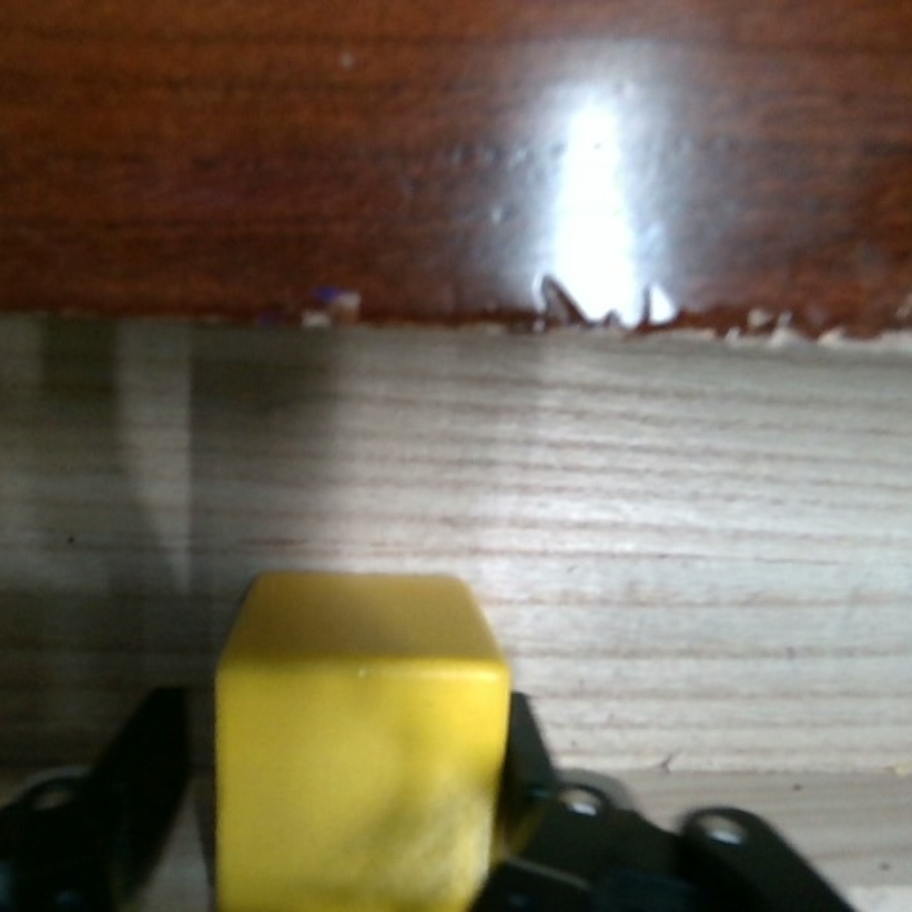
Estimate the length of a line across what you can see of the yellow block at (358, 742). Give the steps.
Actual size ≈ 4.8 cm
Edge pixels: (217, 742), (504, 742)
Size in the image = 504 - 217 = 287 px
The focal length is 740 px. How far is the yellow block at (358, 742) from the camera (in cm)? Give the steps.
Distance = focal length * actual size / size in the image = 740 * 4.8 / 287 = 12.4 cm
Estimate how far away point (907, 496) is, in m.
0.177
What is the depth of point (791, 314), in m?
0.079
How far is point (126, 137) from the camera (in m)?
0.073
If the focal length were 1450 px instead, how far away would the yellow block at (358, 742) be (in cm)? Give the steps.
Distance = focal length * actual size / size in the image = 1450 * 4.8 / 287 = 24.3 cm
